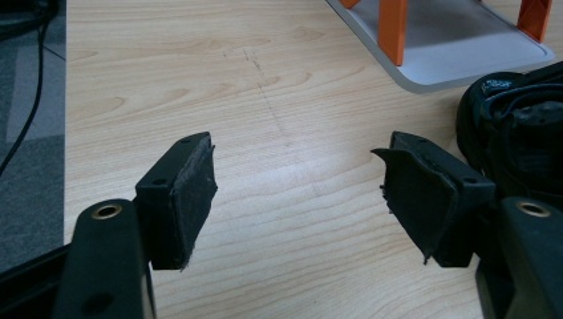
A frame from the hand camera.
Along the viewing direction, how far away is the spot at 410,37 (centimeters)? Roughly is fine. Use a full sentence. From the lens, the spot at 410,37 is about 34 centimeters away.
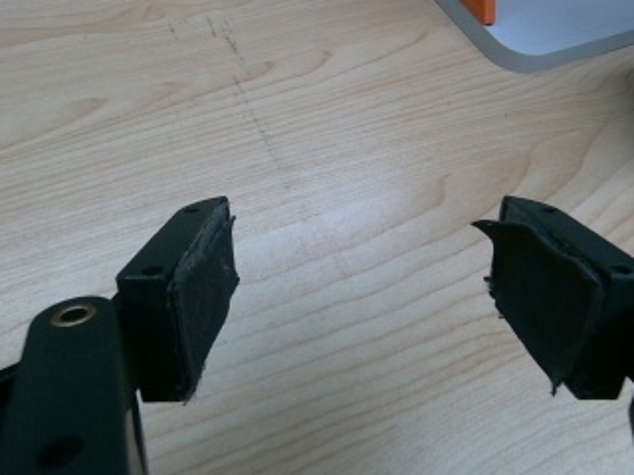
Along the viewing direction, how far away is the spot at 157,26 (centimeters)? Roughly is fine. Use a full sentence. From the lens, the spot at 157,26 is about 23 centimeters away.
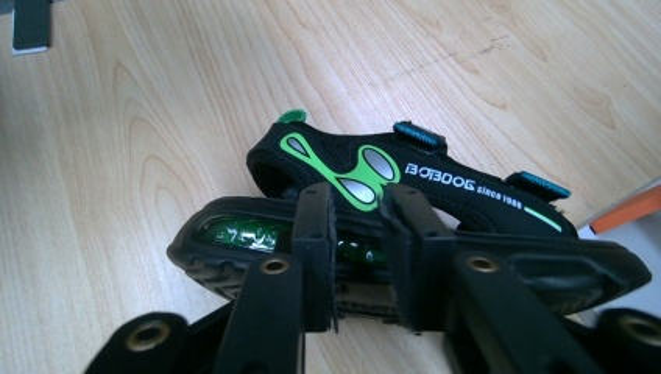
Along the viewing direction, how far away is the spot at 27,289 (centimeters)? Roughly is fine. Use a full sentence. From the lens, the spot at 27,289 is about 17 centimeters away.
